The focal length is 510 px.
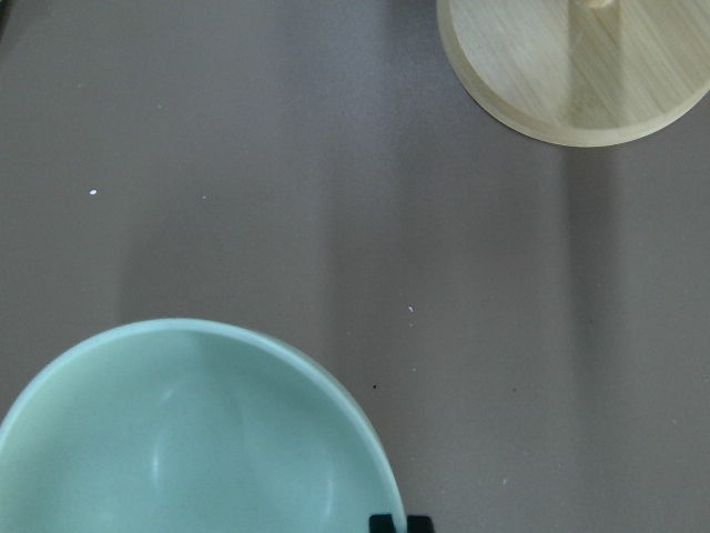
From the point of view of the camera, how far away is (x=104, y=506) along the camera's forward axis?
18.1cm

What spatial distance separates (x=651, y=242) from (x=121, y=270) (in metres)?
0.275

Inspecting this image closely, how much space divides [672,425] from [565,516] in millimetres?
70

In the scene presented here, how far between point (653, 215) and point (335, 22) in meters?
0.193

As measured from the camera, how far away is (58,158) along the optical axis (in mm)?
279

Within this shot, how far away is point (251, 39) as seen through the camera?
0.905 ft

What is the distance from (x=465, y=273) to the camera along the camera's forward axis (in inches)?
10.32

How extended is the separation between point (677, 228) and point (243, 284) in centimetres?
22.3

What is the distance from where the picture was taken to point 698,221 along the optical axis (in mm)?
256

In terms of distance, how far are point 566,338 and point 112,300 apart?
0.777 ft

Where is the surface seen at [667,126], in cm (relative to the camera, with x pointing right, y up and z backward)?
(15.9, 7.1, -26.0)

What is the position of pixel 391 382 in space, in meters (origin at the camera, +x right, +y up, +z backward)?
(0.018, -0.060, -0.261)

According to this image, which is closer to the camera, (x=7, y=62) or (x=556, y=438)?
(x=556, y=438)

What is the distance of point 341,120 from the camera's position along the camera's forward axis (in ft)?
0.887

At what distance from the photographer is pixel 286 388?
18.6 cm

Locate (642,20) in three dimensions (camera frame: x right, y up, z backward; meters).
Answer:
(0.146, 0.124, -0.258)

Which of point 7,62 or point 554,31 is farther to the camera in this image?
point 7,62

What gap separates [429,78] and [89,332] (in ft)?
0.739

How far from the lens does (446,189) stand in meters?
0.265

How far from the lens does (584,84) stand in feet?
0.846
